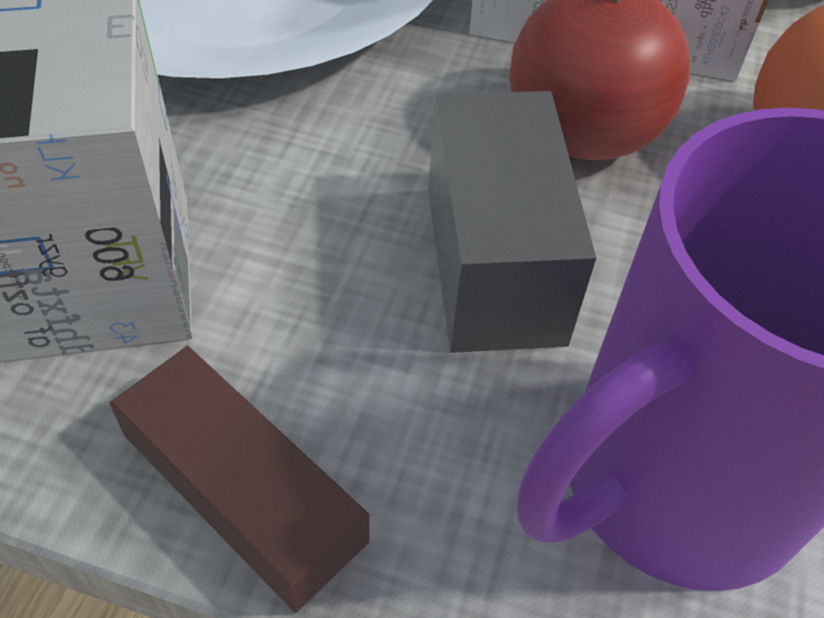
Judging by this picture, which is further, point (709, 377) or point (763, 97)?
point (763, 97)

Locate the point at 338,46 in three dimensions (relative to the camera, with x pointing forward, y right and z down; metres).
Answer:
(0.371, -0.030, -0.109)

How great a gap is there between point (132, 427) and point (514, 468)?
116 mm

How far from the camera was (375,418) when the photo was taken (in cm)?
28.8

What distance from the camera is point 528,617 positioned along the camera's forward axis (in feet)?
0.827

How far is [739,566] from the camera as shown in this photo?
243 mm

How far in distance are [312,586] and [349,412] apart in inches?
2.42

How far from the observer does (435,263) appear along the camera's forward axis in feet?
1.077

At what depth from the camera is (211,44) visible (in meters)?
0.393

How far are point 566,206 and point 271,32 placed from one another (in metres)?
0.186

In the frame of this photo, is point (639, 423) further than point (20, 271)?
No

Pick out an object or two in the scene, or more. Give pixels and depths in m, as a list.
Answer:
- mug [742, 387]: 0.183 m

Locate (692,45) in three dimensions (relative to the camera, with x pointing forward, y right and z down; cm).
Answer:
(38.8, 12.2, -11.4)

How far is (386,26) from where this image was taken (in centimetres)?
37.6

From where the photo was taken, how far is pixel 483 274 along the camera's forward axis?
0.891 feet

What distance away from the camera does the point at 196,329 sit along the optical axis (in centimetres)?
30.7

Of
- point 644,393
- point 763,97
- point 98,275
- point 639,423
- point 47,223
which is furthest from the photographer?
point 763,97

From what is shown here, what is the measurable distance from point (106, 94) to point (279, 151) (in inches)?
5.03
